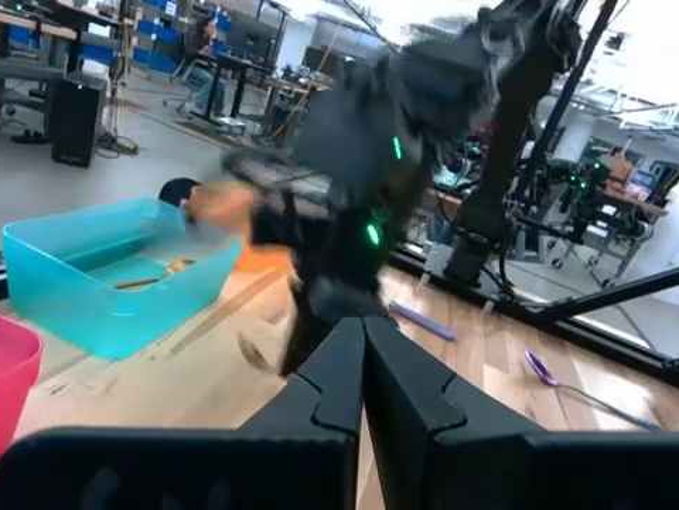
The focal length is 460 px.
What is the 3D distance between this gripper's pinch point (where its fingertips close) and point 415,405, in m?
0.045

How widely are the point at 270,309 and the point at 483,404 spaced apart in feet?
1.458

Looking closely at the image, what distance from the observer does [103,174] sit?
3300mm

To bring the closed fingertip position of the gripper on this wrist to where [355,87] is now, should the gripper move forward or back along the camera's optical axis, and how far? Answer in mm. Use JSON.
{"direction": "forward", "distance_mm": 166}

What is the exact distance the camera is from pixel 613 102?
4.390 metres

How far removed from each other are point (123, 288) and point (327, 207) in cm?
23.6

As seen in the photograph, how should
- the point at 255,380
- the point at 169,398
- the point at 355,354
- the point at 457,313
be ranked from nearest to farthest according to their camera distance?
the point at 355,354 < the point at 169,398 < the point at 255,380 < the point at 457,313

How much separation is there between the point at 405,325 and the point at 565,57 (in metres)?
0.345

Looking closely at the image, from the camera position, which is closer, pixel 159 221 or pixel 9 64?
pixel 159 221

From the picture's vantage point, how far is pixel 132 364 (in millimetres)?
344

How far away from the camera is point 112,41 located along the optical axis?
4196 millimetres

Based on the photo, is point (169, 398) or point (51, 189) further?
point (51, 189)

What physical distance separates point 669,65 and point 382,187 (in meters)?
5.181

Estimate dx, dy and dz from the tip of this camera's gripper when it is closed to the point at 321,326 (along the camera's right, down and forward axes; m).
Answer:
(-0.019, 0.032, 0.227)

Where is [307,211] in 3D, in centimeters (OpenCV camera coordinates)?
(-2.3, -3.0, 32.5)

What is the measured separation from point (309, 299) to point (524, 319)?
0.508 metres

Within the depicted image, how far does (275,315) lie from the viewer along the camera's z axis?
491 millimetres

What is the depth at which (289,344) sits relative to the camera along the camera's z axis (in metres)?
0.362

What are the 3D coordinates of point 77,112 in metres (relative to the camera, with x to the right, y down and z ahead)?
(-1.874, -1.016, 3.199)

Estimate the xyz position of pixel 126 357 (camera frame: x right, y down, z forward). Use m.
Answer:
(-0.166, 0.080, 0.349)

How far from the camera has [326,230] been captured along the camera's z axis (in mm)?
331

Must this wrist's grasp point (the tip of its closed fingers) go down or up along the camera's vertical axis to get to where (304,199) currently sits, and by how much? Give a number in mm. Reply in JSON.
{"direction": "up", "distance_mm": 59}

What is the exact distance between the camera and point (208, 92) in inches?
209.56

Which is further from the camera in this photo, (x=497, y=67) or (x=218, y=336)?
(x=218, y=336)

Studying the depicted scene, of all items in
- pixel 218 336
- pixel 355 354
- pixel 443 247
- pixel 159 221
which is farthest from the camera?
pixel 443 247

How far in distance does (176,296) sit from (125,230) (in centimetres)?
13.6

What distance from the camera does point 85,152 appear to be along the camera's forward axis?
3.303 m
